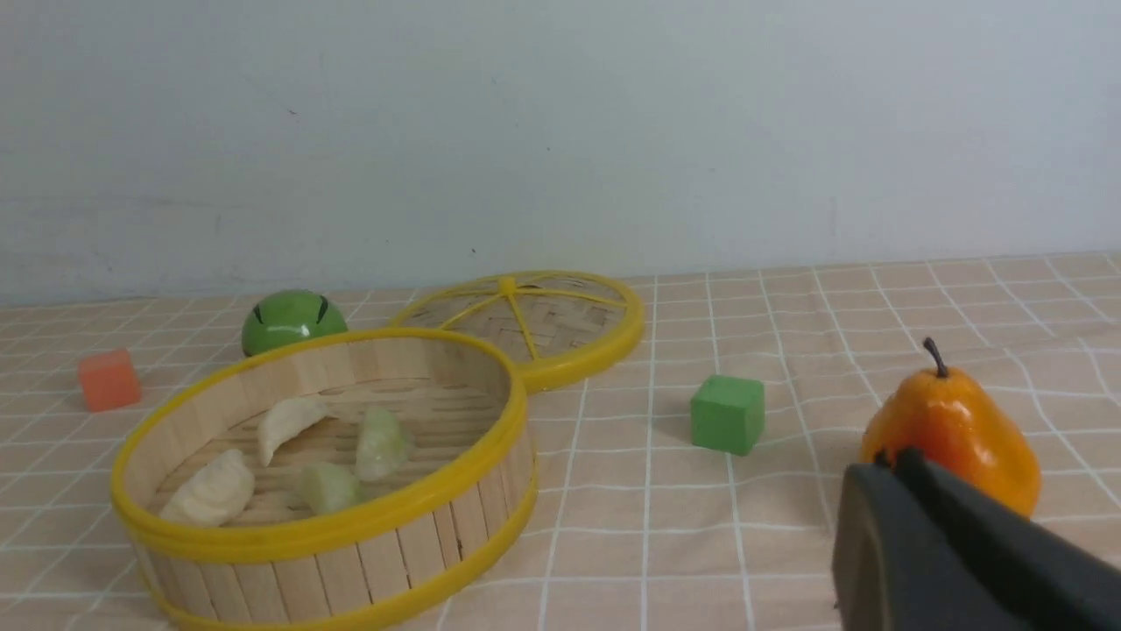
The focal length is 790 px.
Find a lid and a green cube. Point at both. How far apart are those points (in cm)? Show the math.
Lid: at (525, 324), depth ~ 62.6 cm
Green cube: at (727, 414), depth ~ 47.4 cm
Gap in the image plane ~ 14.1 cm
Depth gap = 62.6 - 47.4 = 15.2 cm
Total distance = sqrt(gap in the image plane**2 + depth gap**2) = sqrt(14.1**2 + 15.2**2) = 20.7 cm
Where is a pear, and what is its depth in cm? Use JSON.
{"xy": [951, 424], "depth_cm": 35.8}
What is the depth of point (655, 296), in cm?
72.1
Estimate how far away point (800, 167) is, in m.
0.72
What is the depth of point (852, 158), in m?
0.71
